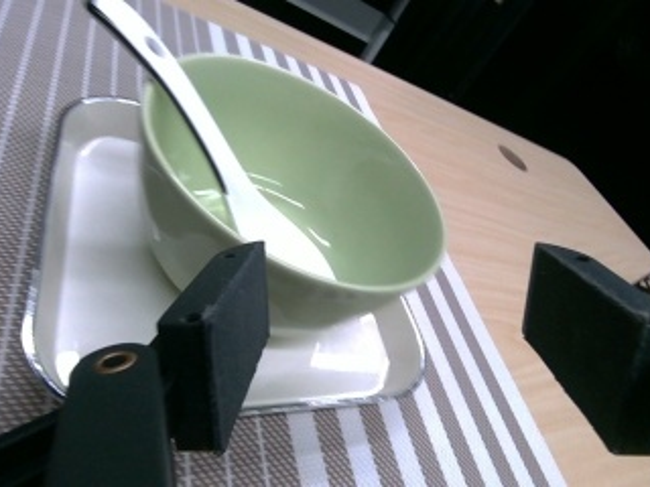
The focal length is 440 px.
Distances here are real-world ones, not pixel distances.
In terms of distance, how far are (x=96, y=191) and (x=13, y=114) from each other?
53 mm

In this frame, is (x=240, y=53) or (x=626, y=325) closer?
(x=626, y=325)

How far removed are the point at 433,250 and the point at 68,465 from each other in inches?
5.73

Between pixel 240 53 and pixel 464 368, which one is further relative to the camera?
pixel 240 53

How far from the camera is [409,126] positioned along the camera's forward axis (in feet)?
1.434

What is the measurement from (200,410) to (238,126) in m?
0.157

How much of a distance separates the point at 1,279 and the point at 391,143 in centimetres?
16.2

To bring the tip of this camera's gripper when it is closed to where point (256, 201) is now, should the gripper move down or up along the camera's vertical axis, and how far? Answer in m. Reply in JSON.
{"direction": "up", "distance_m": 0.024}

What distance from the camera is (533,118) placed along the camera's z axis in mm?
1632

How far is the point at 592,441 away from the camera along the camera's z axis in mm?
253

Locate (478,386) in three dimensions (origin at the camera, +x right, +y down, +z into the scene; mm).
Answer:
(84, 78, 234)

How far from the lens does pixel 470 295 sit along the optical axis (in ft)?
0.952

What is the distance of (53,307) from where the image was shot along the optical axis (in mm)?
151

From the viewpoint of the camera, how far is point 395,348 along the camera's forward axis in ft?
0.693

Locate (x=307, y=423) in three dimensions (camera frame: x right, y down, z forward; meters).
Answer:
(-0.006, 0.070, 0.171)

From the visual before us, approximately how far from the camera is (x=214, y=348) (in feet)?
0.220

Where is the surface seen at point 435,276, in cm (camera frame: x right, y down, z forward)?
(7.3, 2.2, 28.4)

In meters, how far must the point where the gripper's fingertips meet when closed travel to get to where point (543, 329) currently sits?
0.037

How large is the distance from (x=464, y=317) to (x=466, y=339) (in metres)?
0.018

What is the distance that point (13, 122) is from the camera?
0.198m

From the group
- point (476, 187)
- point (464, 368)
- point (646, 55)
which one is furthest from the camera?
point (646, 55)

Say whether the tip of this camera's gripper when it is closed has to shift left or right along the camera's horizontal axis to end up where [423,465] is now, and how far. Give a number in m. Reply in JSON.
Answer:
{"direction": "right", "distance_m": 0.024}

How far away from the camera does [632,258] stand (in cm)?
54.2

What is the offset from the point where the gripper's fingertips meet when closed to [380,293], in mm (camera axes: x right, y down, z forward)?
(-1, 8, 24)

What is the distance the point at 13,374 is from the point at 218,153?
92mm

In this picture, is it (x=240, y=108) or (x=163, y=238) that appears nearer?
(x=163, y=238)

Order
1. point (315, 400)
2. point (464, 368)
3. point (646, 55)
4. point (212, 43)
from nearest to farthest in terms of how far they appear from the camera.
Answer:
1. point (315, 400)
2. point (464, 368)
3. point (212, 43)
4. point (646, 55)
